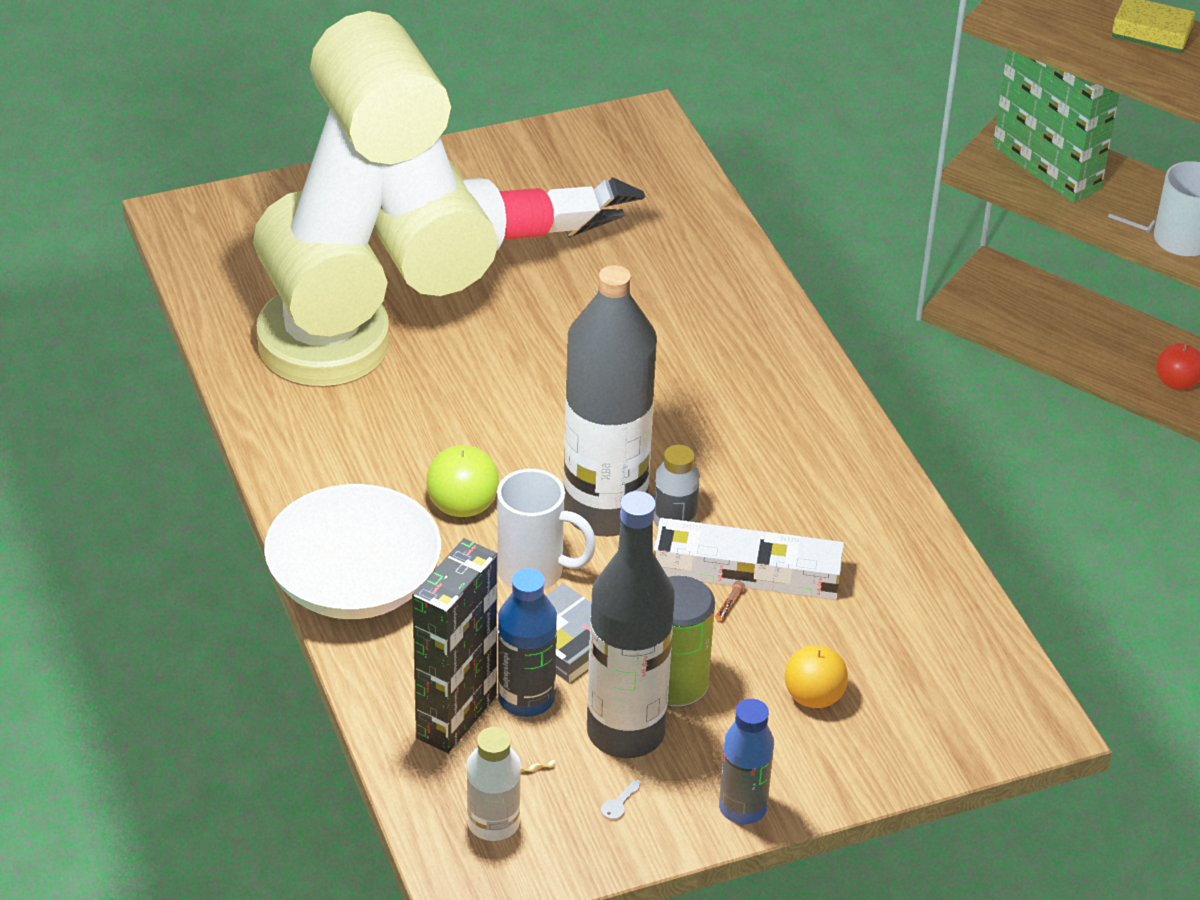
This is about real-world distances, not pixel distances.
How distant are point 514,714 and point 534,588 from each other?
0.16 meters

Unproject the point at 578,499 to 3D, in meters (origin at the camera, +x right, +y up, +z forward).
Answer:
(-0.022, -0.050, 2.851)

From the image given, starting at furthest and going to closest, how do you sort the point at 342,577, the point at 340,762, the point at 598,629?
the point at 340,762
the point at 342,577
the point at 598,629

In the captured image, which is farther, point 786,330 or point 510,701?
point 786,330

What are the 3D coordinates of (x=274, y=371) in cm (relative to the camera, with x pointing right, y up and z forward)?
(-35.3, 8.5, 303.6)

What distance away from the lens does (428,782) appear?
262.8 cm

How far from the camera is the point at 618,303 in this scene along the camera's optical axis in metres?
2.70

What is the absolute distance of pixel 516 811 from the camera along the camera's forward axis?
257.0 centimetres

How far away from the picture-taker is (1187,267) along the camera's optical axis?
3932 mm

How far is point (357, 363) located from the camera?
301.9 cm

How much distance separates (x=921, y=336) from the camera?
4.23 metres

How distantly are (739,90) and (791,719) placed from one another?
216.1cm

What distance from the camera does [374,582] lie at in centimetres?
281.1

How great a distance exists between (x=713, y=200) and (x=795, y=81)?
146.8cm

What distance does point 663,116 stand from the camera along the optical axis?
3403 millimetres

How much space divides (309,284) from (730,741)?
0.72 meters

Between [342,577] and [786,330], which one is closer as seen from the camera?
[342,577]
